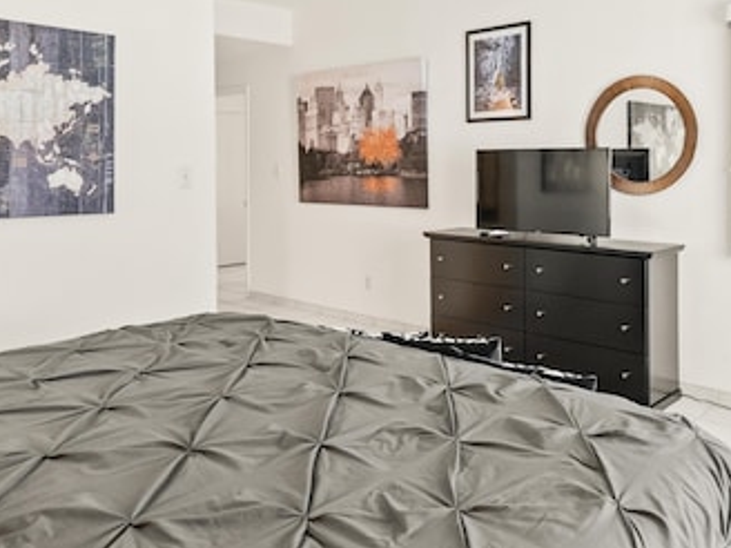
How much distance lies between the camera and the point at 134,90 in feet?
12.5

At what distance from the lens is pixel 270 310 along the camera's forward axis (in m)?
6.63

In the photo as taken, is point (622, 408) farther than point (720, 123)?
No

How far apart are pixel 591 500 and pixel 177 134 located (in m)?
3.31

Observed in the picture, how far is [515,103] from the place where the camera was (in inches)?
185

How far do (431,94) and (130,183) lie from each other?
7.63 feet

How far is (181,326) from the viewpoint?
2592 mm

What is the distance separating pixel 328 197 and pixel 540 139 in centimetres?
214

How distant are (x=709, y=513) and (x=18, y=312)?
10.3 feet

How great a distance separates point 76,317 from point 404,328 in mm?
2574

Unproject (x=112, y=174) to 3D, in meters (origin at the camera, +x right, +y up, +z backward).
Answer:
(-1.25, 0.51, -3.79)

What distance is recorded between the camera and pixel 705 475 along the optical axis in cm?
144

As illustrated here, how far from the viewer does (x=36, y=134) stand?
350cm

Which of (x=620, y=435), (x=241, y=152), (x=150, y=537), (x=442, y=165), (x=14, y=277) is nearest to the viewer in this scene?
(x=150, y=537)

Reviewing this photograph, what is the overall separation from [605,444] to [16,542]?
40.6 inches

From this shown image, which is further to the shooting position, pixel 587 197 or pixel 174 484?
pixel 587 197

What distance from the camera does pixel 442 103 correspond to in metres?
5.19

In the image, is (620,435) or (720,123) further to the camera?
(720,123)

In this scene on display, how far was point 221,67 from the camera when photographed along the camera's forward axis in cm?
723

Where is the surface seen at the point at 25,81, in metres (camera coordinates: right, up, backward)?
(-1.53, 0.88, -3.43)

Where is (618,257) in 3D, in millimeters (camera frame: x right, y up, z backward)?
(1327, 91, -3793)

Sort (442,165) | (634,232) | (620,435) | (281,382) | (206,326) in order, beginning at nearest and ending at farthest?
1. (620,435)
2. (281,382)
3. (206,326)
4. (634,232)
5. (442,165)

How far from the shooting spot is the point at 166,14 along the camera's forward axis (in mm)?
3900
